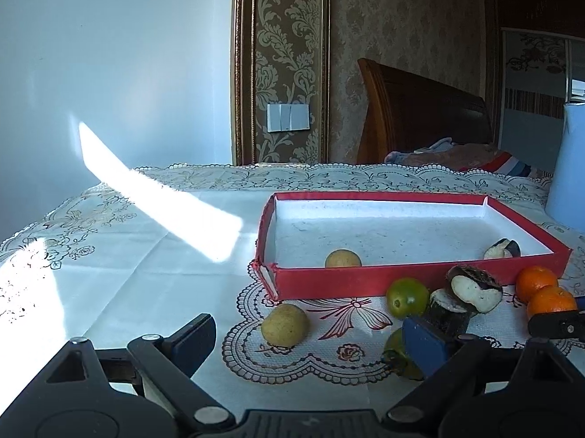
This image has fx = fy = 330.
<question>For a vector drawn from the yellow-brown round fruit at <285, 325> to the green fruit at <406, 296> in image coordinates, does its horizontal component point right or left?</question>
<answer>right</answer>
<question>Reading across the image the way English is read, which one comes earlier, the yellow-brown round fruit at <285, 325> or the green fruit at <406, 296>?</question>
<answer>the yellow-brown round fruit</answer>
